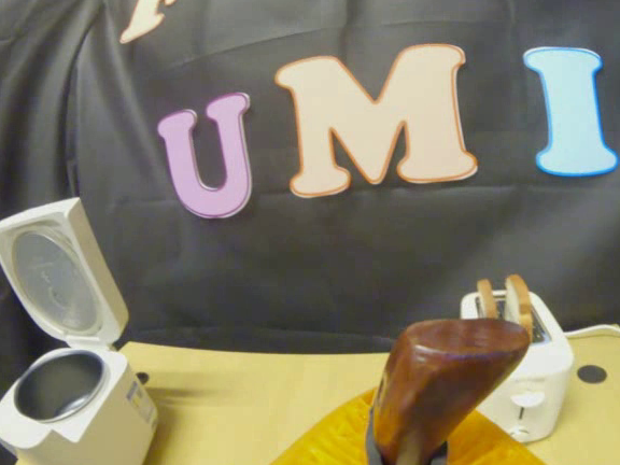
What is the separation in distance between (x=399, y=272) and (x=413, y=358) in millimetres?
620

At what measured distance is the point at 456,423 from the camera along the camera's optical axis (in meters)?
0.07

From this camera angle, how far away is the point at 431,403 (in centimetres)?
6.8

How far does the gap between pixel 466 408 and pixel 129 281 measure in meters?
0.99

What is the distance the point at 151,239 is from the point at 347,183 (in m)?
0.53

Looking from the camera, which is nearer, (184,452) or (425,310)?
(184,452)

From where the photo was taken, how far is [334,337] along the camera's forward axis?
75.1 cm

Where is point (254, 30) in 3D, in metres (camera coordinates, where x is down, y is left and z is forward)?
(-0.515, 0.166, 0.664)

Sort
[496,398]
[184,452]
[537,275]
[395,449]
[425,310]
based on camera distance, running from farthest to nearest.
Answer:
[425,310], [537,275], [184,452], [496,398], [395,449]

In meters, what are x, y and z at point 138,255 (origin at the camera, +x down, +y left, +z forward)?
(0.061, 0.472, 0.853)

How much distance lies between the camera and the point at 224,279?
78.6 cm

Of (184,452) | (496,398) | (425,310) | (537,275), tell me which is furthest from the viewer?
(425,310)

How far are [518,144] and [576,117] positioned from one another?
14.5 centimetres

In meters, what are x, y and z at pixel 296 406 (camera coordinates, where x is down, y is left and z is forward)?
(0.329, 0.042, 0.524)

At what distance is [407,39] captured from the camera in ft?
1.93

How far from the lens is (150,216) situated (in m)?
0.82

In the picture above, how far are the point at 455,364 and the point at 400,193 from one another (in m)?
0.60

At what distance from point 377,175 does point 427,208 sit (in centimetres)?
11.9

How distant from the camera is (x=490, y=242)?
1.931ft

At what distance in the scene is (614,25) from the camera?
41.0 cm

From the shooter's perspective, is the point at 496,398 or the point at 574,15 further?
the point at 574,15

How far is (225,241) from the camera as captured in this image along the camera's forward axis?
0.77 metres

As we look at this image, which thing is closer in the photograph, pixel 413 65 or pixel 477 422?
pixel 477 422
